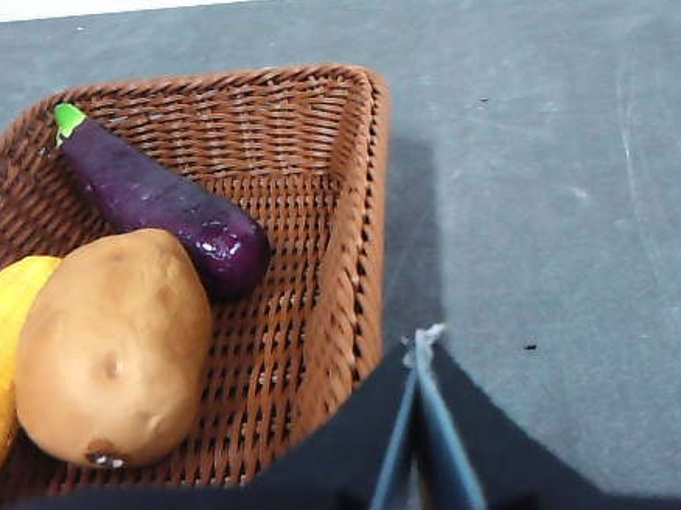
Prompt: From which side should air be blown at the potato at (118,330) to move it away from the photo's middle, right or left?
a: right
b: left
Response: a

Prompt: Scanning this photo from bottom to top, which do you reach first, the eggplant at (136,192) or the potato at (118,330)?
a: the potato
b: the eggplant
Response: a

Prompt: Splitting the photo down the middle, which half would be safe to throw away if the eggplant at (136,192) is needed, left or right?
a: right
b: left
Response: a

